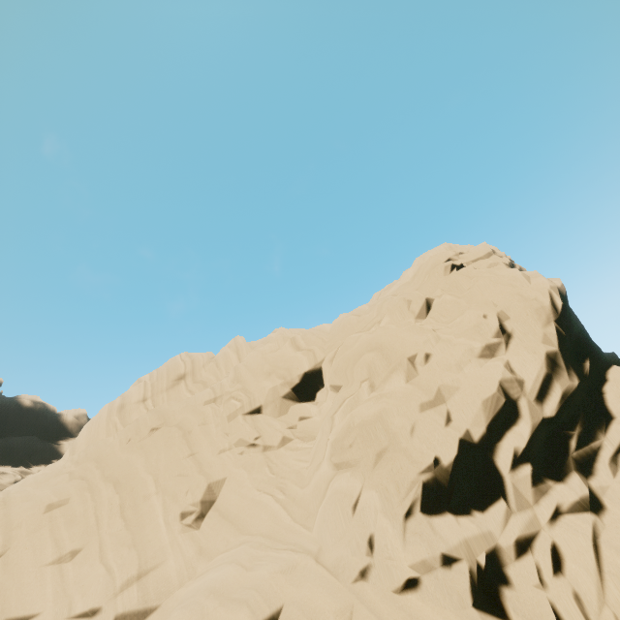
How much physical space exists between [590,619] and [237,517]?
11.2m

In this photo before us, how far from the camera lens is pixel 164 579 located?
10672 millimetres

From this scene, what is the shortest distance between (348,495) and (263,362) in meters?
11.6

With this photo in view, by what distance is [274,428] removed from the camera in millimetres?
16875

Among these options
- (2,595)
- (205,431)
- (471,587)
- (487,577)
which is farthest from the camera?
(205,431)

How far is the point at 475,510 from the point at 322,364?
10.5 meters

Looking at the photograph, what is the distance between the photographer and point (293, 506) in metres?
12.4

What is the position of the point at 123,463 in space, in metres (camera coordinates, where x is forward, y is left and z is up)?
(16.16, 9.72, -8.00)

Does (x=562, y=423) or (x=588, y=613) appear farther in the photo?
(x=562, y=423)

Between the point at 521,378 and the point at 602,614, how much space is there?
20.4 ft

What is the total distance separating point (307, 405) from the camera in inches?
701

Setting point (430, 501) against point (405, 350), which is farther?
point (405, 350)

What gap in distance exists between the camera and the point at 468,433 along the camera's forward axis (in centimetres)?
1033

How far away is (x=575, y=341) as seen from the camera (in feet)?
41.7

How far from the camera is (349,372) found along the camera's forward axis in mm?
14578

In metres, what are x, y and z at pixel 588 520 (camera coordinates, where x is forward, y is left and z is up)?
(9.25, -8.31, -6.29)

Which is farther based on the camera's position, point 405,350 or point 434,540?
point 405,350

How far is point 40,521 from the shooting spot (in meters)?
12.5

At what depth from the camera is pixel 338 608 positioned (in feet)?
25.7

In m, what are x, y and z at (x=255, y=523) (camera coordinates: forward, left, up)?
(12.18, 2.15, -8.39)

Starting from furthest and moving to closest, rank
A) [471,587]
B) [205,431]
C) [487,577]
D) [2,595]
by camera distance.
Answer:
[205,431] → [2,595] → [487,577] → [471,587]

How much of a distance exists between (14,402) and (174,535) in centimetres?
8912

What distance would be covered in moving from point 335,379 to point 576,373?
970 centimetres
